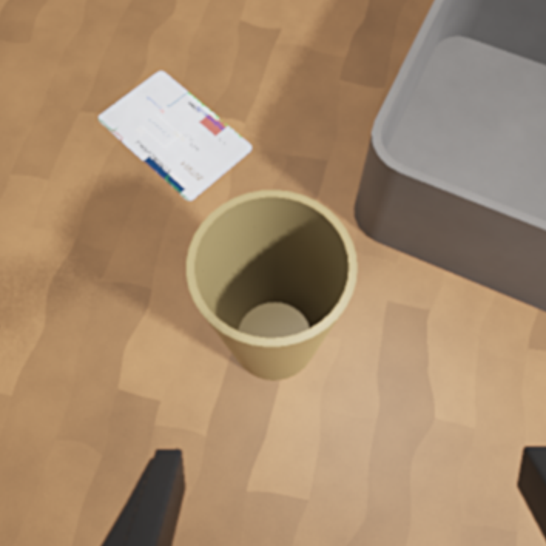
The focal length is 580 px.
For this image, is the point at <460, 313> less than 13 cm away from the camera?
[A] No
[B] Yes
Answer:
[A]
For this image, is the cup at <272, 278> less than 70 cm away from the camera?
[A] Yes
[B] No
Answer:
[A]
For this image, is the card at <175, 134> less than 20 cm away from the camera?
[A] Yes
[B] No
Answer:
[B]
For this image, is the point at <119, 346> less than 15 cm away from the camera?
[A] No
[B] Yes
Answer:
[A]
For this image, is the point at <259, 534> less than 52 cm away from the camera?
[A] Yes
[B] No
Answer:
[A]
For this image, is the point at <238, 310> less than 72 cm away from the camera?
[A] No
[B] Yes
Answer:
[B]
Range to the point at <421, 394>?
[A] 30 cm
[B] 63 cm
Answer:
[A]
Check whether the distance from the camera to the point at <122, 258> exceeds 13 cm.
[A] No
[B] Yes
Answer:
[B]
